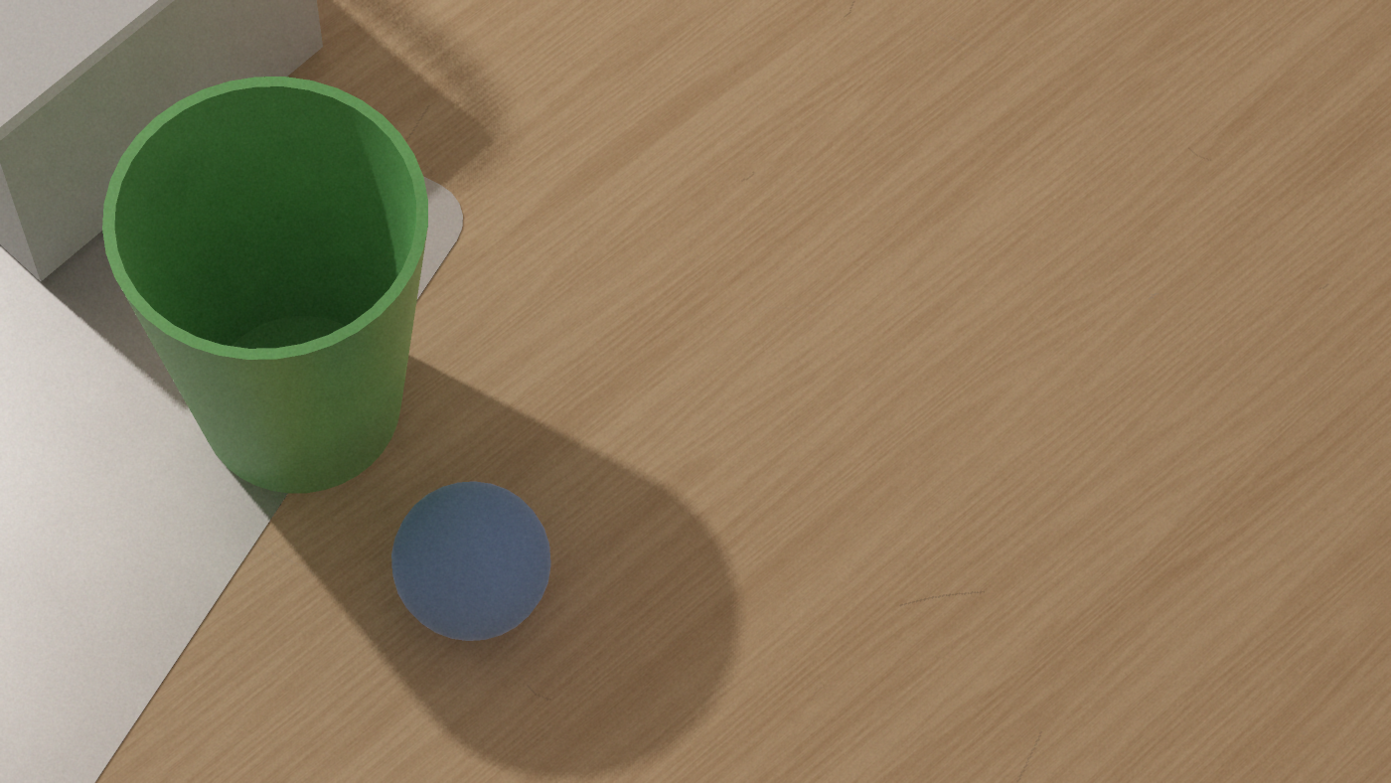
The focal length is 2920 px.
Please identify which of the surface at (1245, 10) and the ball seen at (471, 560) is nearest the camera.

The ball seen at (471, 560).

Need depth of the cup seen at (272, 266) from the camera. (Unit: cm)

81.2 cm.

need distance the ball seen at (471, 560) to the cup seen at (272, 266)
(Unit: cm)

11.0 cm.

